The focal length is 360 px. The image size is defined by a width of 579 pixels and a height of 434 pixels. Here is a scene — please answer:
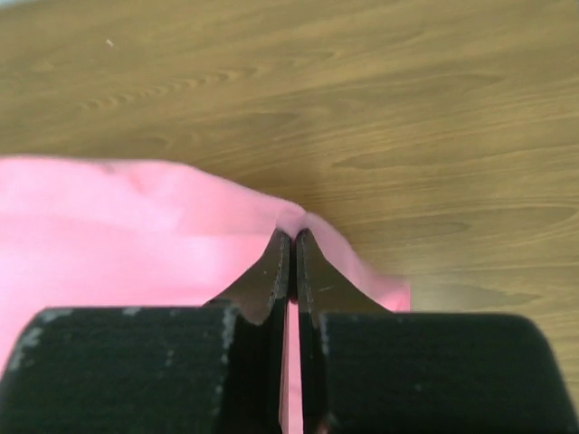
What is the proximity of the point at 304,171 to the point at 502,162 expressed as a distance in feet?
0.73

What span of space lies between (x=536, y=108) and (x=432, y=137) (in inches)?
4.62

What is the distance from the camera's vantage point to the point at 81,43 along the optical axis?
0.52m

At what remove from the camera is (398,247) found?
0.37 metres

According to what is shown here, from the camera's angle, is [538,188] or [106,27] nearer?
[538,188]

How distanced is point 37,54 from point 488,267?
71.3 cm

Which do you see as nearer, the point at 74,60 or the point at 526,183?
the point at 526,183

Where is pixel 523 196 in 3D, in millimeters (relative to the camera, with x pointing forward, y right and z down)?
(363, 245, -7)

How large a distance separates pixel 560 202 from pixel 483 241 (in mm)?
90

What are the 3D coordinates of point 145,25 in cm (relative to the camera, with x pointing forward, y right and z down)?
(50.6, -22.7, -26.5)

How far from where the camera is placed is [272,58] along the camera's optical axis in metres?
0.46

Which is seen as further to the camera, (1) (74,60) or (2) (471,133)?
(1) (74,60)

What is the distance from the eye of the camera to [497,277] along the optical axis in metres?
0.35

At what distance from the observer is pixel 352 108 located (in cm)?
42.2

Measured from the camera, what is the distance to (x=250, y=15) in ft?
1.55

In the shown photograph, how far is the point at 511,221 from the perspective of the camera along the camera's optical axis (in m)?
0.36

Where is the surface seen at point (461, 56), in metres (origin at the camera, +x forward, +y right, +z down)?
(0.403, 0.195, -0.173)

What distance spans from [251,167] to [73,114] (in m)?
0.30

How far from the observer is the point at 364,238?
38.1 cm

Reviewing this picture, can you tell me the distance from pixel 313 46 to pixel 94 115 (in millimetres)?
330

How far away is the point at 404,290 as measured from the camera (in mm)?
360
